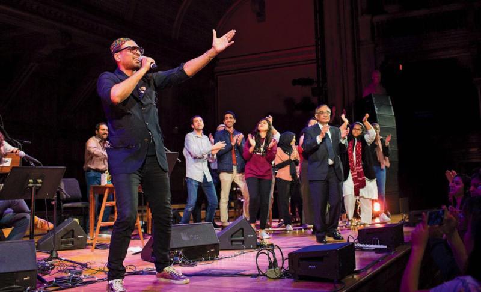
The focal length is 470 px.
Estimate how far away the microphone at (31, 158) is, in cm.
471.1
